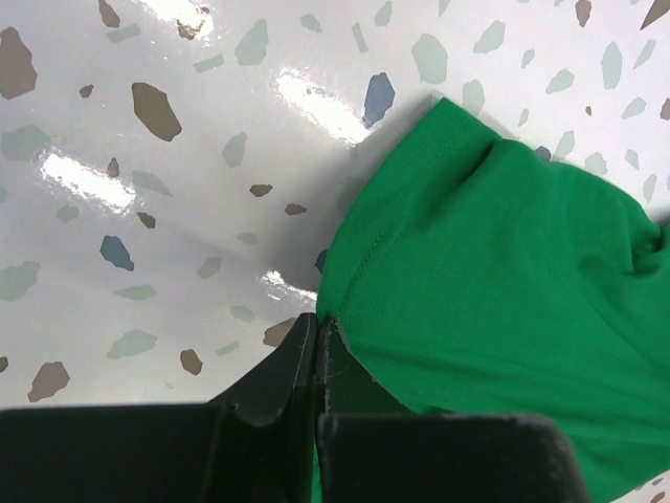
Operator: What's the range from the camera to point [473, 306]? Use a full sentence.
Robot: The depth of point [473, 306] is 20.2cm.
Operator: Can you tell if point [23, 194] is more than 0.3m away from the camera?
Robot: No.
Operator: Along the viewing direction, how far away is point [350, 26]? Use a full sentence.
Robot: From the lens, point [350, 26] is about 15.3cm away.
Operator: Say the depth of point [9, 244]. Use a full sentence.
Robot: From the lens, point [9, 244] is about 14.5cm away.
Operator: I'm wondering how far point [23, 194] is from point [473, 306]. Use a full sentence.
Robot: The vector from point [473, 306] to point [23, 194] has a length of 19.3cm.
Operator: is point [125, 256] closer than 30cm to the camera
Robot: Yes.
